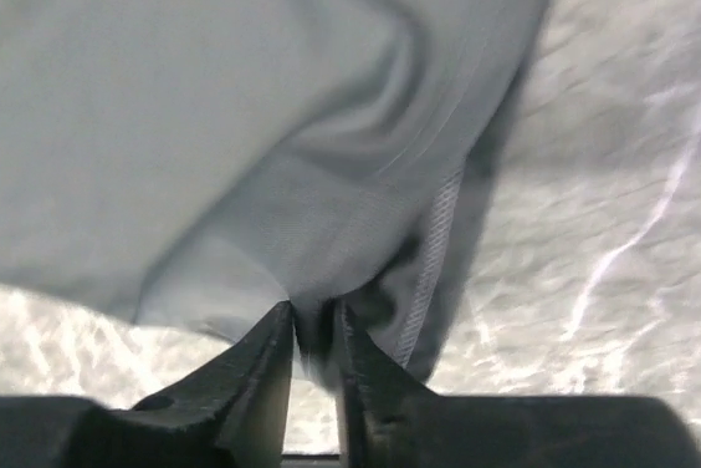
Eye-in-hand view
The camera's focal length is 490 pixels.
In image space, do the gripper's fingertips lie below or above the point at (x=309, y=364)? Above
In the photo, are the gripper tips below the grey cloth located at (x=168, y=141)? Yes
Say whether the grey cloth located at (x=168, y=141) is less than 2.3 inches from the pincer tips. No
